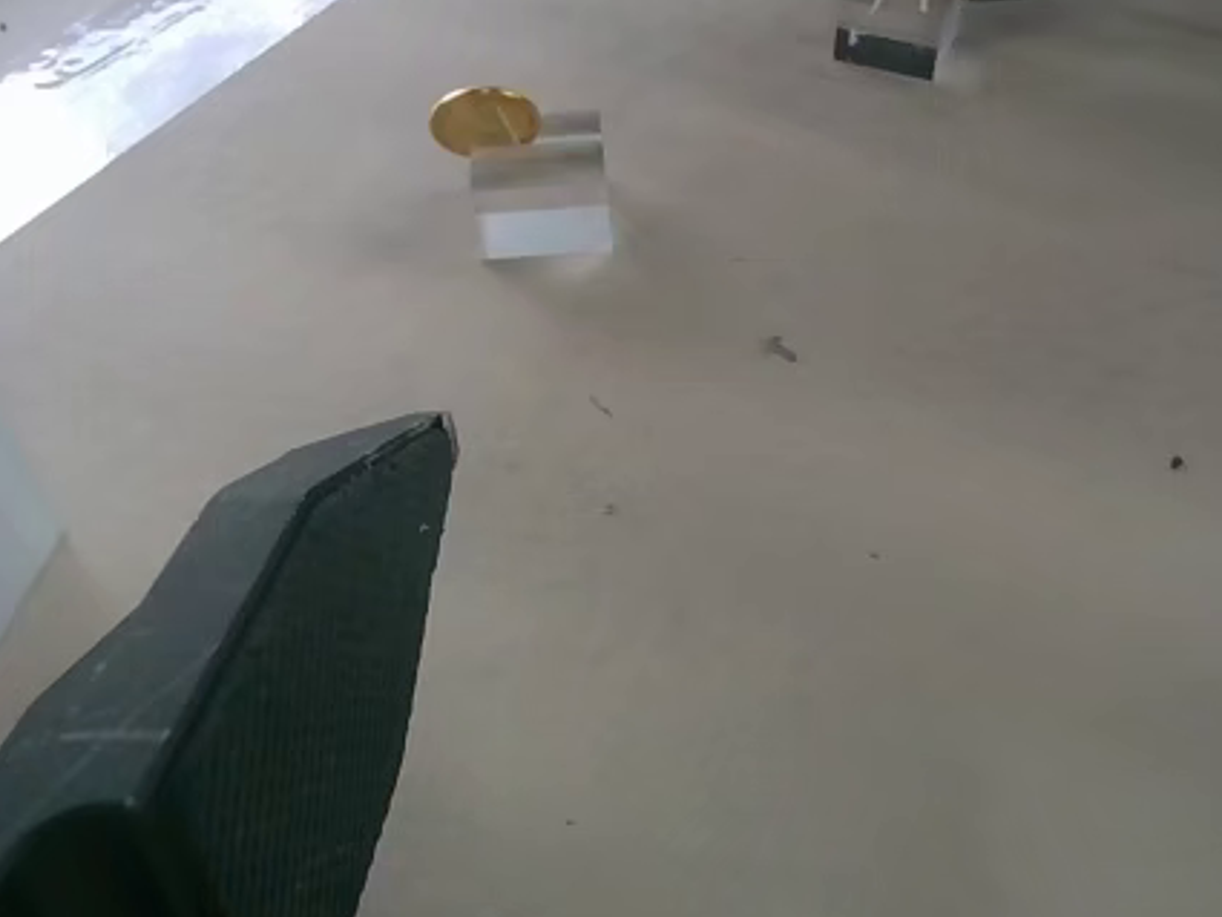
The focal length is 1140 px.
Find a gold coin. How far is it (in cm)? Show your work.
Location: (484, 116)
Edge pixels: (430, 128), (537, 108)
Size in the image = √((537 − 430)² + (128 − 108)²) = 109 px
Physical size ≈ 2.4 cm
Distance = focal length × physical size / size in the image = 1140 × 2.4 / 109 = 25.1 cm
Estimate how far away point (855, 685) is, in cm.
16.7
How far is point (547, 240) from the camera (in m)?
0.240
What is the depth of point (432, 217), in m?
0.245
